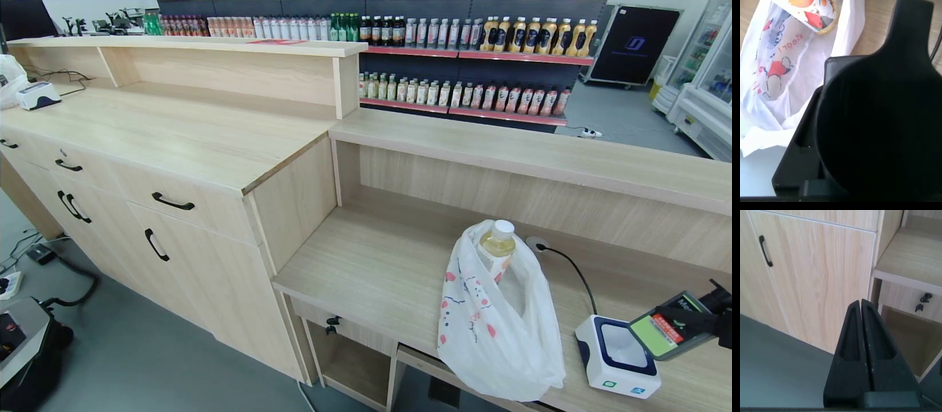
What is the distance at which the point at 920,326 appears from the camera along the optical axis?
109.3cm

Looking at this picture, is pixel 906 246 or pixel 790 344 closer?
pixel 906 246

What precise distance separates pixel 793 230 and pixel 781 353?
0.71m

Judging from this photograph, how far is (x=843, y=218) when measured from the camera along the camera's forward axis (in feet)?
1.59

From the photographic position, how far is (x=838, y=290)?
2.188ft

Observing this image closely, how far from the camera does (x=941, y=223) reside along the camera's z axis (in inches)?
29.41

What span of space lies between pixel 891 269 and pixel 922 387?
2.509 feet

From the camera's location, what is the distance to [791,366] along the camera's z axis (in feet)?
3.28

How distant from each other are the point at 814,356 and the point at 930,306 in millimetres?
691

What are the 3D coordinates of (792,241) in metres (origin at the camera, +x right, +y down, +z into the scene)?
(-0.154, -0.224, 0.595)

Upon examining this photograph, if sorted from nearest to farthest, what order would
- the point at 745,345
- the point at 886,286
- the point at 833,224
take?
the point at 833,224
the point at 886,286
the point at 745,345

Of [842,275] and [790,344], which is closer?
[842,275]

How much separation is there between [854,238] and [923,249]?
27.0 cm

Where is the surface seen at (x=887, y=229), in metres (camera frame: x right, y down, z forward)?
(0.141, -0.243, 0.550)

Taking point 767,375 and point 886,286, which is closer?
point 886,286

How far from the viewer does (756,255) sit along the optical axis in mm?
712

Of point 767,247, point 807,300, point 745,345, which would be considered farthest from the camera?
point 745,345

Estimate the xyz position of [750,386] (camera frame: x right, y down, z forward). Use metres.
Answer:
(-0.462, 0.384, 0.929)

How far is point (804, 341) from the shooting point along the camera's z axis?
103.8 centimetres

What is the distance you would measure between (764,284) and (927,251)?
668mm

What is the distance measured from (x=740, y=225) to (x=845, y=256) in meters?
0.39

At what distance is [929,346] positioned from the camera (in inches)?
34.90

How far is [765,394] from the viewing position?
0.91 meters
